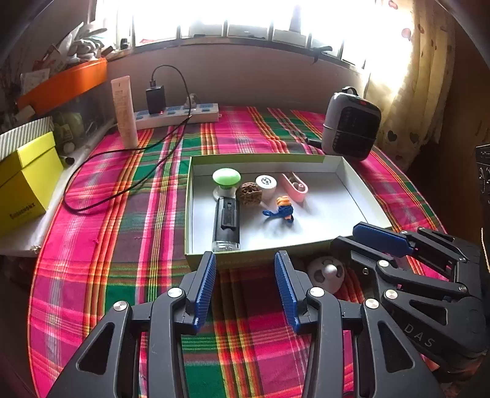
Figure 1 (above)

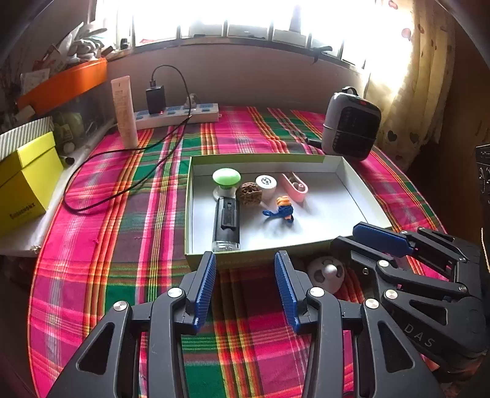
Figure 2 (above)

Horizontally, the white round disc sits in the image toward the right.
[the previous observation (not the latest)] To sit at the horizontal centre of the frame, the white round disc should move left.
